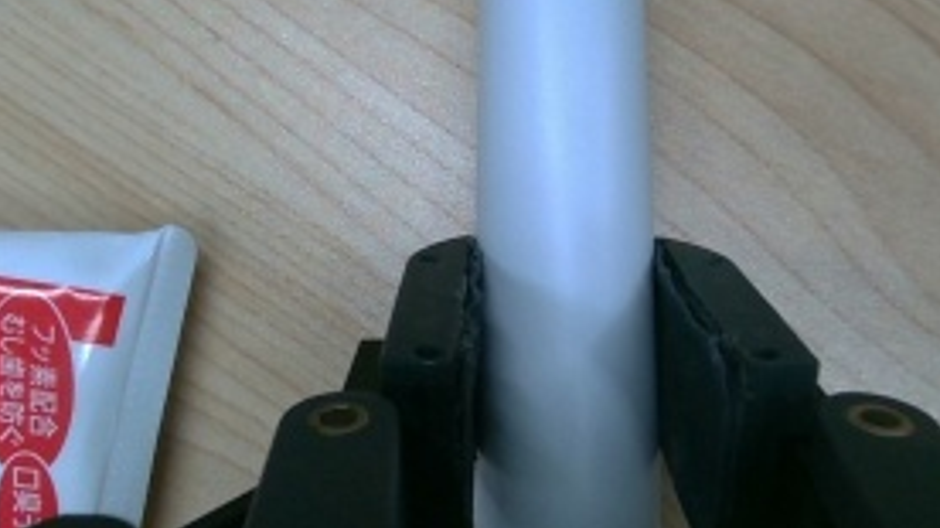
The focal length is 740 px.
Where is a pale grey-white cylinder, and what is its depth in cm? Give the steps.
Pixel: (567, 49)
Opposite edges: (485, 252), (652, 252)
Size in pixels = 652 - 485 = 167 px
True size: about 2.1 cm
Depth = focal length * true size / size in pixels = 740 * 2.1 / 167 = 9.3 cm
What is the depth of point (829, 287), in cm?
11.1
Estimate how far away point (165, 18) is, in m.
0.134
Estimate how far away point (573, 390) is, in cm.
8.6
